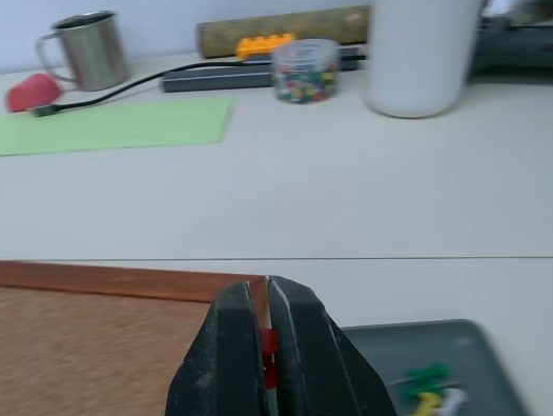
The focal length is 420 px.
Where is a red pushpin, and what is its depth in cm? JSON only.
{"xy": [38, 91], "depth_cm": 48.6}
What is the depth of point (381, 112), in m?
0.359
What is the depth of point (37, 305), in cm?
21.0
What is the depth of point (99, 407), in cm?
16.3
